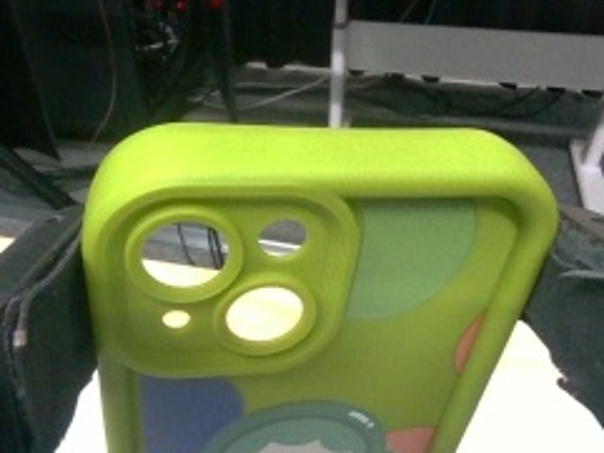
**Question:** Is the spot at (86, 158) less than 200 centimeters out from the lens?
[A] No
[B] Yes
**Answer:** B

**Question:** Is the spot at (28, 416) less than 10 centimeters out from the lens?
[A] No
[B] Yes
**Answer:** B

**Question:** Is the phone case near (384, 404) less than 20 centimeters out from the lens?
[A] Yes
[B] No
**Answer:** A

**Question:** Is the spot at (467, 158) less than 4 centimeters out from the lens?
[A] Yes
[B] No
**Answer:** B

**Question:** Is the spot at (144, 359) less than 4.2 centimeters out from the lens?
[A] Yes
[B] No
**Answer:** B

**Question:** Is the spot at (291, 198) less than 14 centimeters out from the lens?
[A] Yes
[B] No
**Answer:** A

